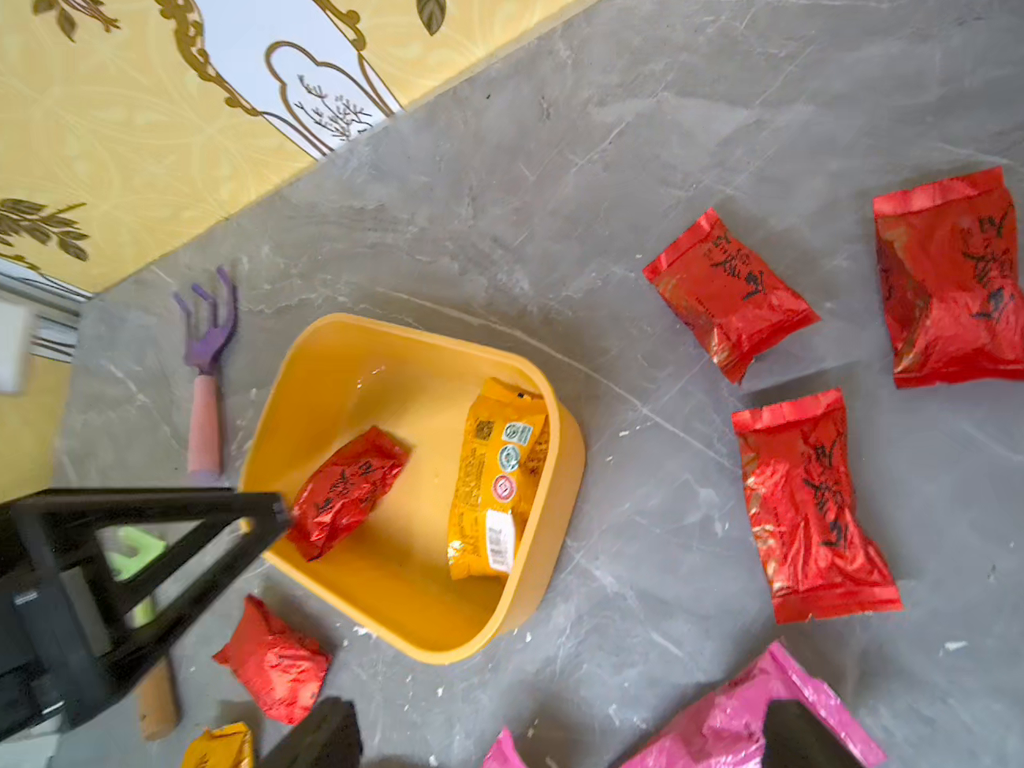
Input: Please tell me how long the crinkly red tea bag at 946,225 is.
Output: Approximately 9.3 centimeters.
